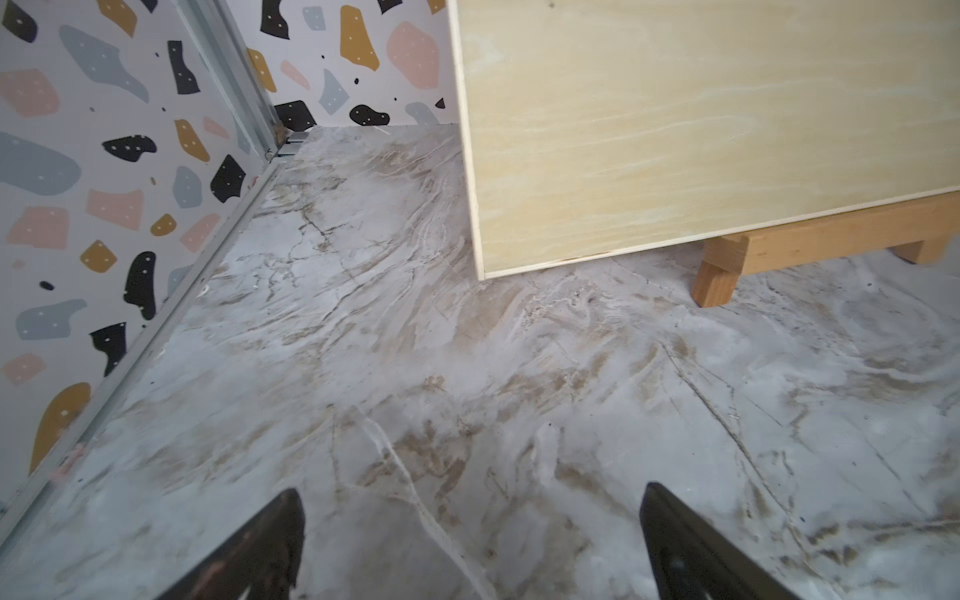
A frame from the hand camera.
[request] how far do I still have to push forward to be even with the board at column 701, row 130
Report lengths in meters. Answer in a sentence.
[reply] Along the gripper's pointing direction, the board at column 701, row 130 lies ahead of the fingertips by 0.112 meters.
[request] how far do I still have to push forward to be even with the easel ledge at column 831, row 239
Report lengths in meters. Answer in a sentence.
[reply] Along the gripper's pointing direction, the easel ledge at column 831, row 239 lies ahead of the fingertips by 0.110 meters.
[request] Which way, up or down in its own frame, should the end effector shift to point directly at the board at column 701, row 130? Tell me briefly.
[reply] Move the gripper up.
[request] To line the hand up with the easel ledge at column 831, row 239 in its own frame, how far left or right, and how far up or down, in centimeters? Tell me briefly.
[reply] Shift 18.7 centimeters to the right and 3.9 centimeters up.
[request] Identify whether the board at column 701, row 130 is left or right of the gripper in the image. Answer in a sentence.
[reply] Relative to the end effector, the board at column 701, row 130 falls on the right.
